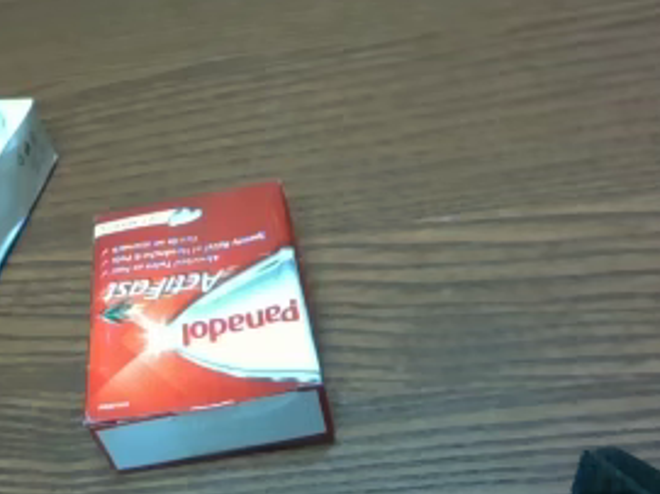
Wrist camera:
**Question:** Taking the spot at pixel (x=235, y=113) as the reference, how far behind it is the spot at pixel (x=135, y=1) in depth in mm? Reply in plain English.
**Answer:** Depth difference is 77 mm.

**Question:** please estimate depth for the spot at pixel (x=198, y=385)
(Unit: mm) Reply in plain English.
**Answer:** Estimated at 229 mm.

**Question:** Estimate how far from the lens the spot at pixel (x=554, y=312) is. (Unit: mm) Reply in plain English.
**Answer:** Roughly 279 mm from the viewpoint.

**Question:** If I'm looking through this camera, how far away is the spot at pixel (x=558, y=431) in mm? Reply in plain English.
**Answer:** The spot at pixel (x=558, y=431) sits about 251 mm away.

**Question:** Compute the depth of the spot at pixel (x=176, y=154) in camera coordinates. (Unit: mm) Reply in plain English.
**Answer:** The camera is 347 mm from the spot at pixel (x=176, y=154).

